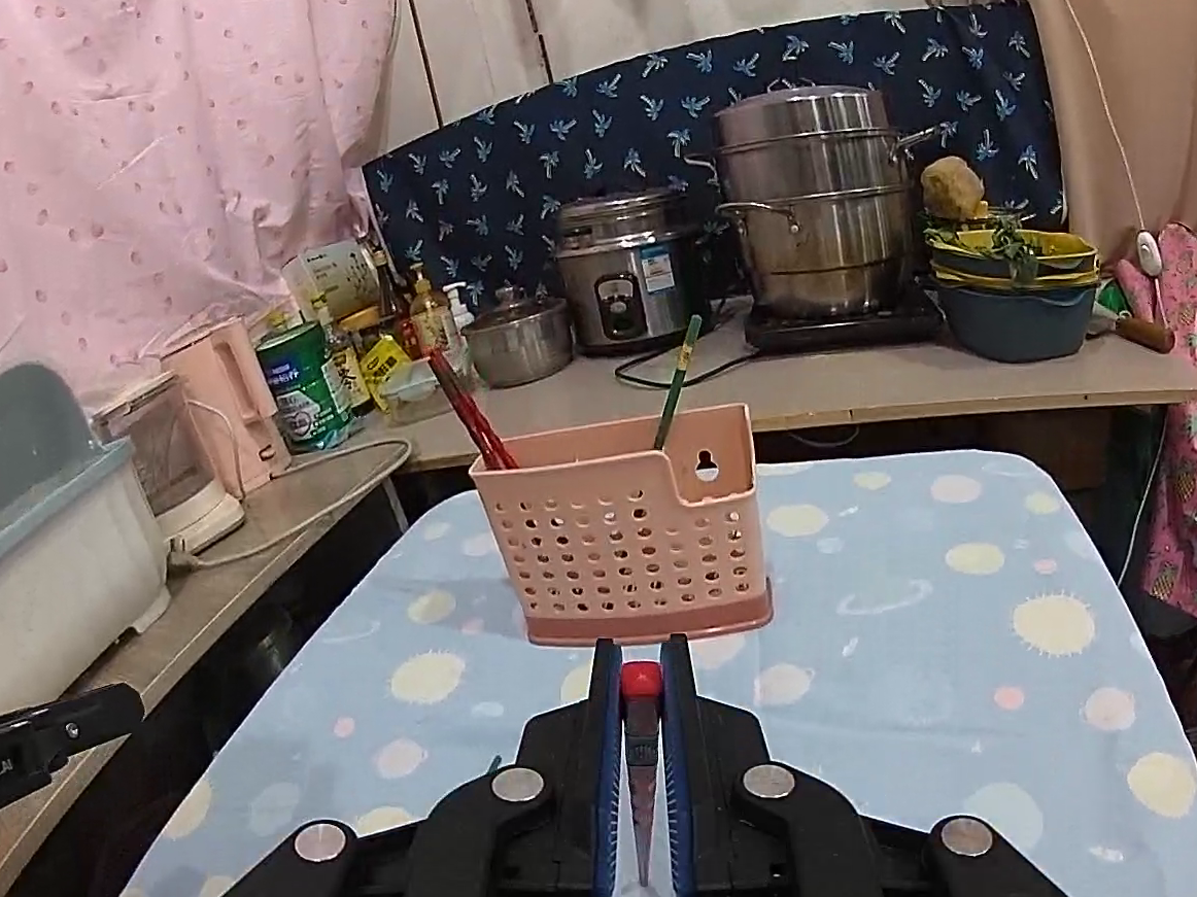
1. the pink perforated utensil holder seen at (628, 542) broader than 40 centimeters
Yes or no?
no
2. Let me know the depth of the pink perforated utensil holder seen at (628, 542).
~41.6 centimeters
